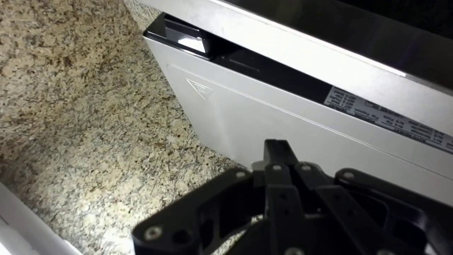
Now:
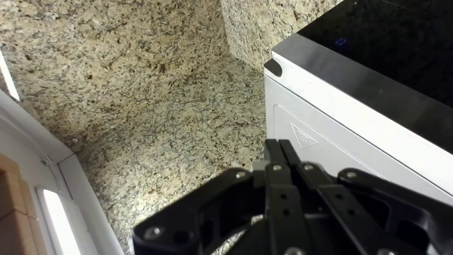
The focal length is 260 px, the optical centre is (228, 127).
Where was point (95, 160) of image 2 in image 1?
[22, 178]
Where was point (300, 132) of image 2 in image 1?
[197, 85]
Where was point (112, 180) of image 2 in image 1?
[47, 192]
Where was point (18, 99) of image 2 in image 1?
out of view
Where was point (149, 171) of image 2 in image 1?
[85, 170]
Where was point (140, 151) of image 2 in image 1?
[70, 154]
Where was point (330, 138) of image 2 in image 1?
[218, 82]
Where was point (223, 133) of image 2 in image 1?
[152, 111]
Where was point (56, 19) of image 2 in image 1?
out of view
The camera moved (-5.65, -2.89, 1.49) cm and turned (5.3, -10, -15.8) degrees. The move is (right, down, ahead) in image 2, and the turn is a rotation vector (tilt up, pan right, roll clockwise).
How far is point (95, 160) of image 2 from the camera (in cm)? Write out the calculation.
Match in image 1: (22, 178)
Lens distortion: small
With the camera's turn undone = (22, 178) rotated by (-5.3, 10, 15.8) degrees = (77, 149)
Parallax in x = 77 - 95 = -18 px
Pixels from centre = 77 - 228 = -151 px
Depth = (focal length * move right - pixels from centre * move ahead) / parallax = (260 * (-5.65) - (-151) * 1.49) / (-18) = (-1469 - (-224.99)) / (-18) = -1244.01 / (-18) = 69.1 cm
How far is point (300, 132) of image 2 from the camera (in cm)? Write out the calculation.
Match in image 1: (197, 85)
Lens distortion: small
With the camera's turn undone = (197, 85) rotated by (-5.3, 10, 15.8) degrees = (251, 109)
Parallax in x = 251 - 300 = -49 px
Pixels from centre = 251 - 228 = 23 px
Depth = (focal length * move right - pixels from centre * move ahead) / parallax = (260 * (-5.65) - 23 * 1.49) / (-49) = (-1469 - 34.27) / (-49) = -1503.27 / (-49) = 30.7 cm
